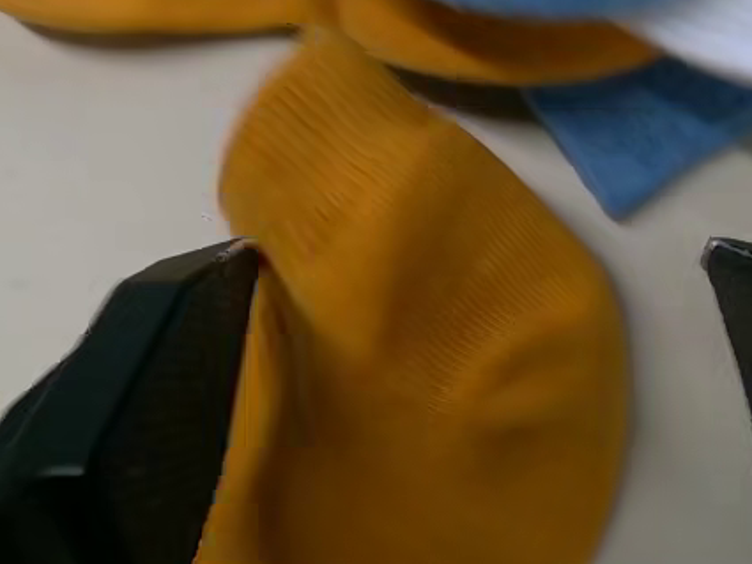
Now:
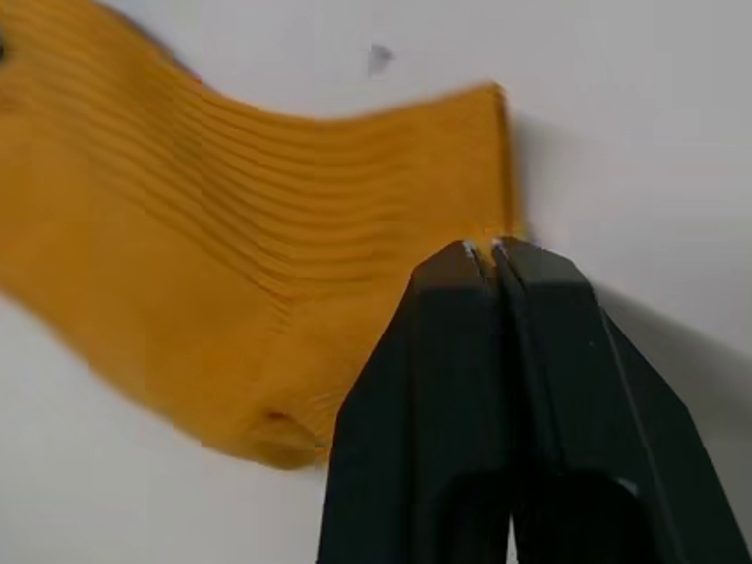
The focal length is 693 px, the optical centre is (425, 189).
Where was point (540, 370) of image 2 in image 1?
on the gripper
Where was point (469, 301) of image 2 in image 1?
on the gripper
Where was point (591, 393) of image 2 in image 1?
on the gripper
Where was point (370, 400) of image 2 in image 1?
on the gripper
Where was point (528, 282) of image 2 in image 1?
on the gripper
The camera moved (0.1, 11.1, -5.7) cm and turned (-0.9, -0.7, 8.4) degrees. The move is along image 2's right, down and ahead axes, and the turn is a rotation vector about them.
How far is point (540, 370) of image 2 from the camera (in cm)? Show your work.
Same point in image 1: it moves with the camera, so can't triangulate
Estimated depth: about 6.6 cm
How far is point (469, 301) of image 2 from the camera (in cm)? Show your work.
Same point in image 1: it moves with the camera, so can't triangulate
Estimated depth: about 7.3 cm
